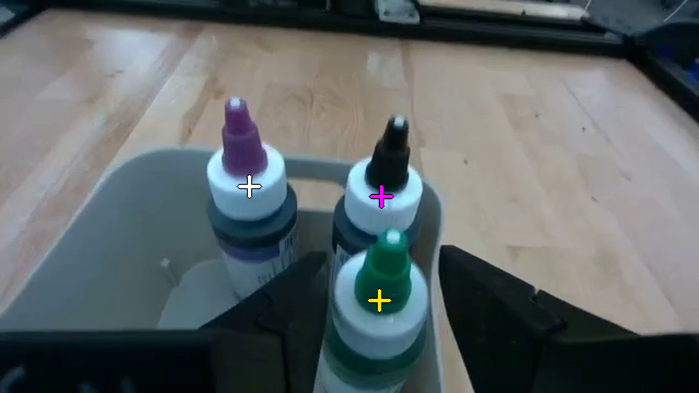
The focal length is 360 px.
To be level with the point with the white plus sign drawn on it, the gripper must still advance 1.7cm.
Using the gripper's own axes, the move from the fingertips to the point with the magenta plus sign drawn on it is 0.0cm to the left, 1.5cm up and 1.6cm forward.
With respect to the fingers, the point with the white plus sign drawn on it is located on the left.
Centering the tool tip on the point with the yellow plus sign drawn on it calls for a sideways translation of 0.3cm to the left.
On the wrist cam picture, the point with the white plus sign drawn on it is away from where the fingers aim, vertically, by 1.8cm up.
